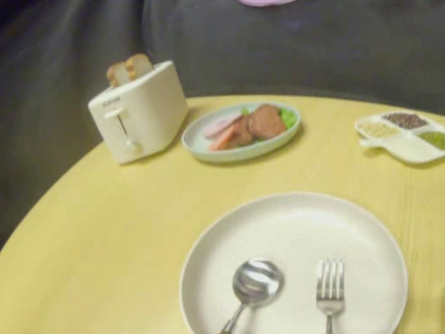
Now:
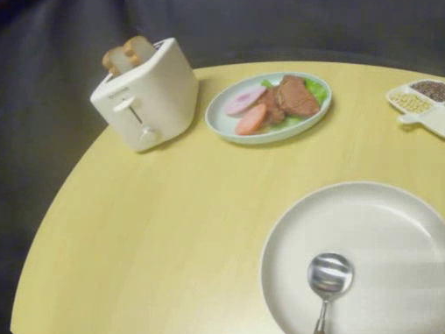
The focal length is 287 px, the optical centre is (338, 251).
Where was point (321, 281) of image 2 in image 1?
[245, 286]
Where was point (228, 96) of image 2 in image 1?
[209, 121]
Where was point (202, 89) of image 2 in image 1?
[190, 115]
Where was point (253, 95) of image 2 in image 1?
[229, 120]
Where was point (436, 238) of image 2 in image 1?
[378, 248]
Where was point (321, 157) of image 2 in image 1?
[278, 174]
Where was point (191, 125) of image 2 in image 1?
[171, 143]
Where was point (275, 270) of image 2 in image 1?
[202, 273]
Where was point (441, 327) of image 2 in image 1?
out of view
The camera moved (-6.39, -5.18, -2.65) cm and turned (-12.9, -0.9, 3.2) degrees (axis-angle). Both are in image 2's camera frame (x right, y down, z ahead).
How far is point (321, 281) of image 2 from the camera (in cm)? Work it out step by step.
Same point in image 1: (245, 286)
Lens distortion: too large to triangulate
Depth ≈ 28.3 cm
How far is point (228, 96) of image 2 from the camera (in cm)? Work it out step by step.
Same point in image 1: (209, 121)
Lens distortion: too large to triangulate
Depth ≈ 42.2 cm
